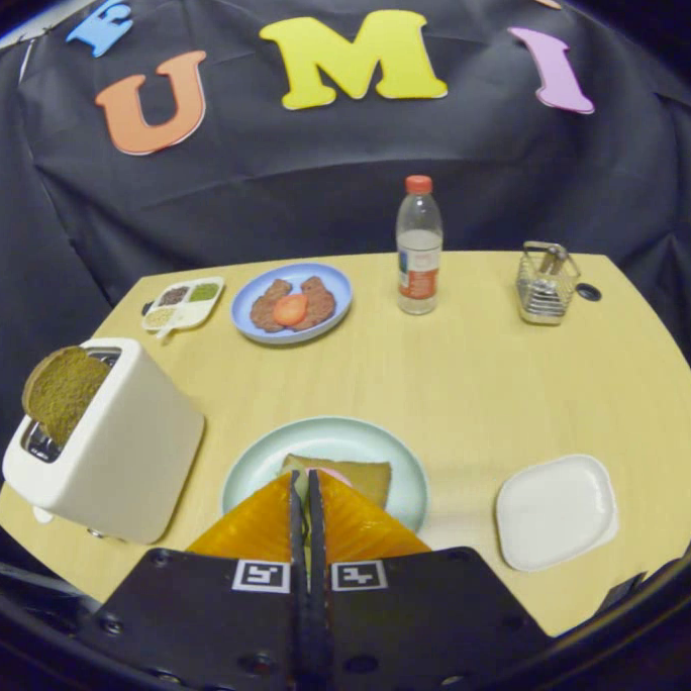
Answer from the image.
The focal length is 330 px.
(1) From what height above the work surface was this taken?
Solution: It's 33.4 cm up.
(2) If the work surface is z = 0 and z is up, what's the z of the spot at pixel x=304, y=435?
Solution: It's 2.1 cm up.
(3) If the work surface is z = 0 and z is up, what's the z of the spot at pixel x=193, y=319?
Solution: It's 2.5 cm up.
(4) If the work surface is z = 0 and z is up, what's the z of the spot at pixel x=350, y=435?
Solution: Its height is 1.6 cm.
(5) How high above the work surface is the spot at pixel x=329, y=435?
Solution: Its height is 1.6 cm.
